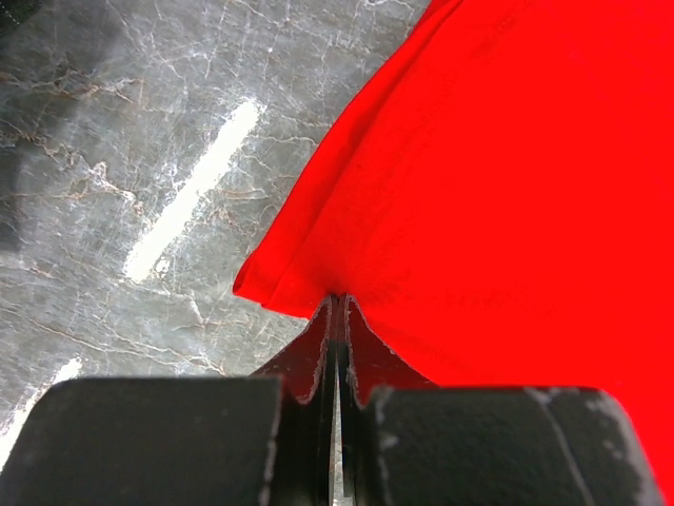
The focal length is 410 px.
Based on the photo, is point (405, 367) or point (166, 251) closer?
point (405, 367)

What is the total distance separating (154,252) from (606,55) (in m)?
0.189

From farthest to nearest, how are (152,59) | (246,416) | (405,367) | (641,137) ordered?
(641,137) → (152,59) → (405,367) → (246,416)

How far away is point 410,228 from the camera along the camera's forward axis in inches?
6.32

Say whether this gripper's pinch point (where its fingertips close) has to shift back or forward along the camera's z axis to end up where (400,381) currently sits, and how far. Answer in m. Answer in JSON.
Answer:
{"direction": "back", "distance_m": 0.075}

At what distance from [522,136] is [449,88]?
3.5 cm

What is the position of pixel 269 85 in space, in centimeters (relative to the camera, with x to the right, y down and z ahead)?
(-2.7, -6.1, 15.0)

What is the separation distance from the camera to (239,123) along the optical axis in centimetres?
15.2

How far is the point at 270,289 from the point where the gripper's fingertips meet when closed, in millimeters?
33

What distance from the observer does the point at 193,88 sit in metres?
0.147

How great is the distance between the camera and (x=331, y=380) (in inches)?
3.36

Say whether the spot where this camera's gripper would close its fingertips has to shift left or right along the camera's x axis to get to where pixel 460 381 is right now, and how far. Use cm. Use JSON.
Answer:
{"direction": "right", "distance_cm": 5.3}

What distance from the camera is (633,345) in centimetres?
18.7

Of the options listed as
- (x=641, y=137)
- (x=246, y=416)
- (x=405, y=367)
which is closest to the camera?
(x=246, y=416)

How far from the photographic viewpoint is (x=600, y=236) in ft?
0.569

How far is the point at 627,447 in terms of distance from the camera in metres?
0.031

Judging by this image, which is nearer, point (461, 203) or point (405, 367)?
point (405, 367)

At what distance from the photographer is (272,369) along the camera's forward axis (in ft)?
0.275

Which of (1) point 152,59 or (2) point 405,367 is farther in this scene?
(1) point 152,59

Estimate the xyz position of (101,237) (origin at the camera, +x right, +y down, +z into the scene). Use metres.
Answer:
(-0.094, -0.007, 0.159)

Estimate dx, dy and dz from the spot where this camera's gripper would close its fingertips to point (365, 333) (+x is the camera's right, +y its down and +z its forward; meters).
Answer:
(0.007, 0.001, -0.045)

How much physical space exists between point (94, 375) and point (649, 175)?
250 mm

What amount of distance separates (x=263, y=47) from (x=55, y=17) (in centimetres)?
6.9

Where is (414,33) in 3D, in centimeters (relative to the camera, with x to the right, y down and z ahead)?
(2.6, -7.9, 14.6)

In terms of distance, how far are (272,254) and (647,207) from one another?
15.7 centimetres

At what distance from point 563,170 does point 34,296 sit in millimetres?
218

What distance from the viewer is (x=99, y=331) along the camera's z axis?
17.0cm
